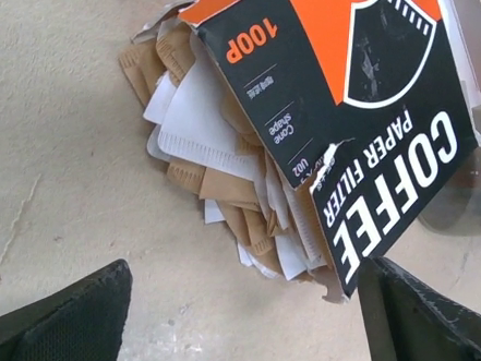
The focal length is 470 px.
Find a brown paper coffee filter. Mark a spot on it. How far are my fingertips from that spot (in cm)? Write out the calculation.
Where the fingertips would meet: at (252, 266), depth: about 14.8 cm
Brown paper coffee filter: at (176, 53), depth: about 18.4 cm
Forward = object depth - fingertip depth = 18.4 - 14.8 = 3.6 cm
Right of the fingertips: about -3.2 cm
Down from the fingertips: about -7.7 cm
Straight-line distance = sqrt(forward^2 + right^2 + down^2) = sqrt(3.6^2 + (-3.2)^2 + (-7.7)^2) = 9.1 cm
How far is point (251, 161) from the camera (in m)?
0.201
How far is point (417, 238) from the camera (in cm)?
32.7
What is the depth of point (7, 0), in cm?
16.7
